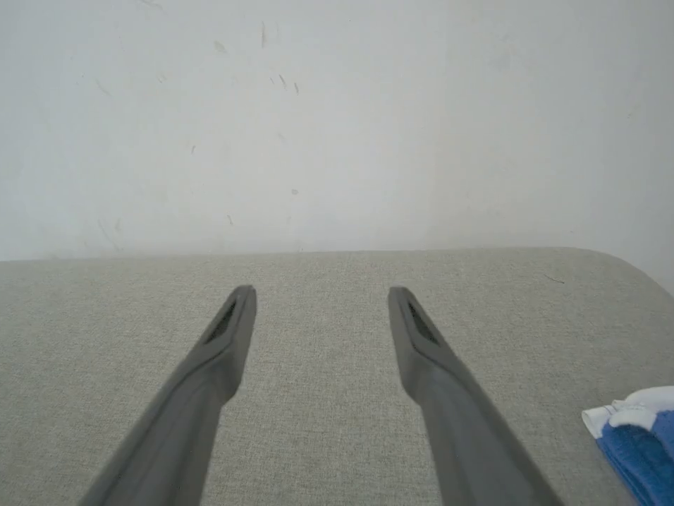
So which is further, the point at (177, 209) or the point at (184, 82)? Answer in a sentence.
Answer:
Of the two, the point at (177, 209) and the point at (184, 82), the farther is the point at (177, 209).
How far does the camera sit from the point at (332, 297)? Answer in a sentence.
Answer:
The distance from the camera to the point at (332, 297) is 0.368 m.
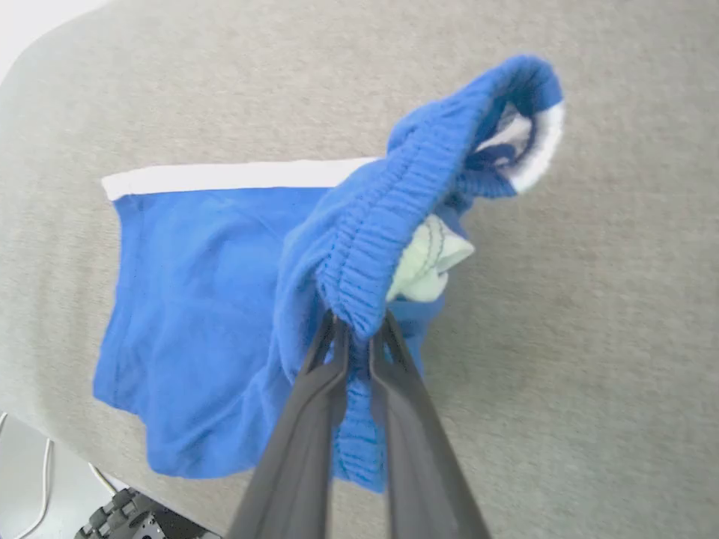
So which is further, the point at (102, 159) or the point at (335, 114)? Answer in a sentence.
Answer:
Of the two, the point at (102, 159) and the point at (335, 114), the farther is the point at (102, 159).
How far does the camera sit from the point at (233, 198)? Answer in a sentence.
Answer:
The distance from the camera to the point at (233, 198) is 0.228 m.
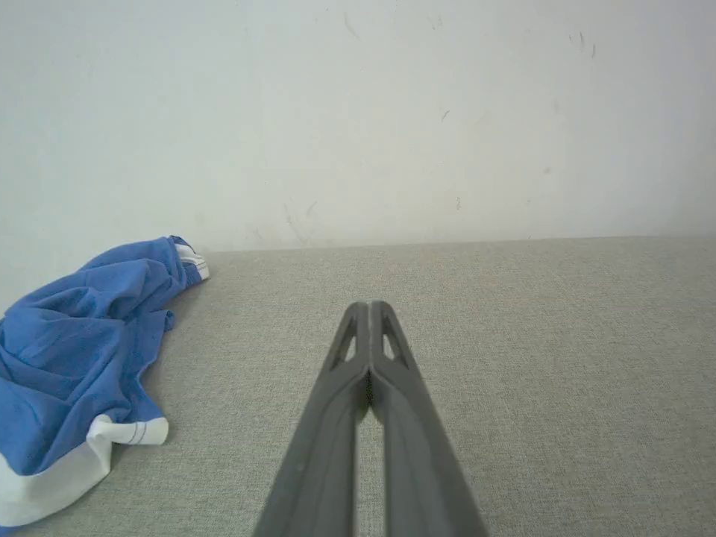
So which is further, the point at (680, 429) or the point at (712, 154)? Answer in a sentence.
Answer:
Of the two, the point at (680, 429) and the point at (712, 154), the farther is the point at (712, 154).
How far does the camera sit from the point at (715, 283)? Answer in a sentence.
Answer:
The distance from the camera to the point at (715, 283) is 0.298 m.
